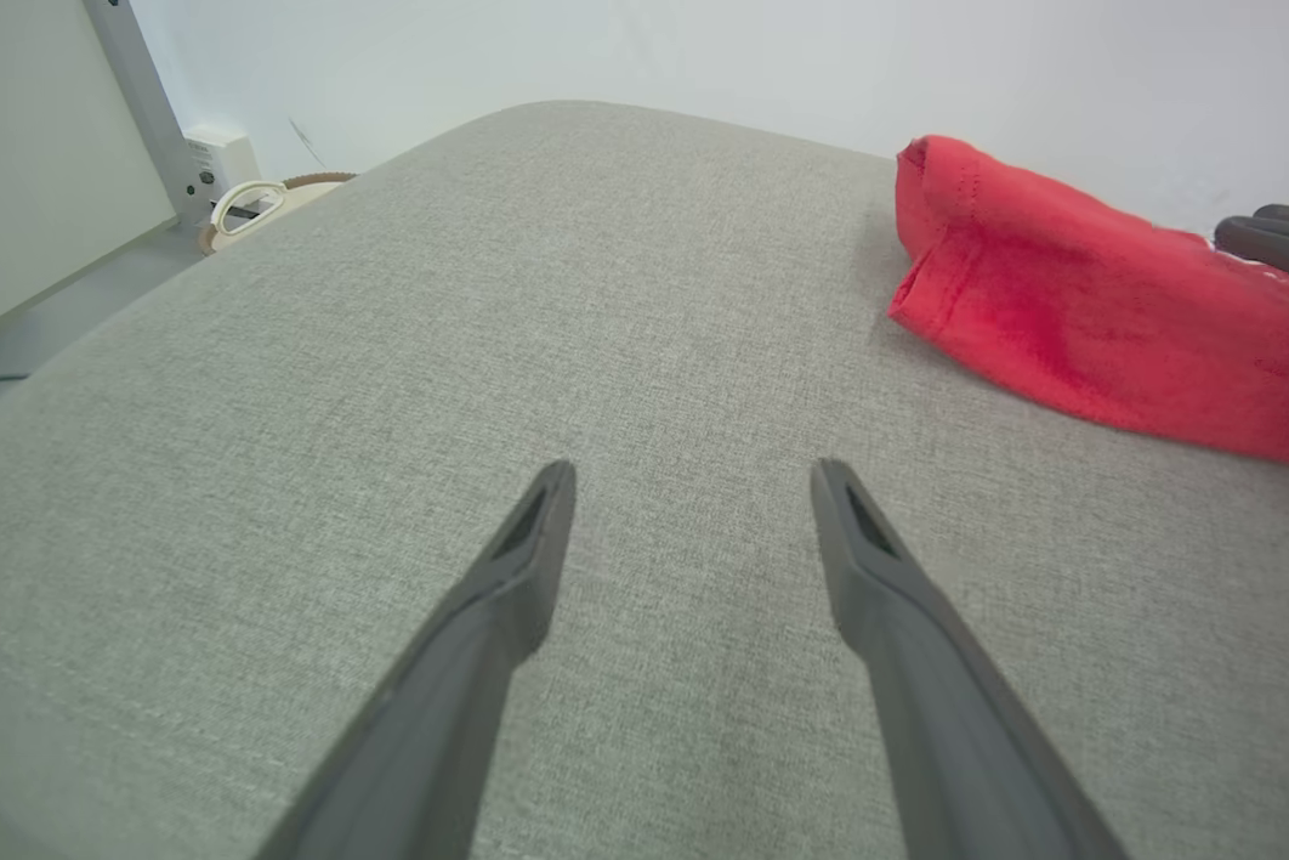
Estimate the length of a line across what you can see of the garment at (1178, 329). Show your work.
Physical span ≈ 6.7 cm
Edge pixels: (1138, 432), (1211, 247)
Apparent span = √((1211 - 1138)² + (432 - 247)²) = 199 px
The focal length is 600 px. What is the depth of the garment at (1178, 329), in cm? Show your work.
Distance = focal length · physical span / apparent span = 600 · 6.7 / 199 = 20.2 cm
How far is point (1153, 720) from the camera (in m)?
0.144
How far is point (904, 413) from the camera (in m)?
0.203
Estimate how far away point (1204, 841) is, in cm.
12.7
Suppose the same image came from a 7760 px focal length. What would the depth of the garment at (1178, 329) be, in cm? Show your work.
Distance = focal length · physical span / apparent span = 7760 · 6.7 / 199 = 261.3 cm
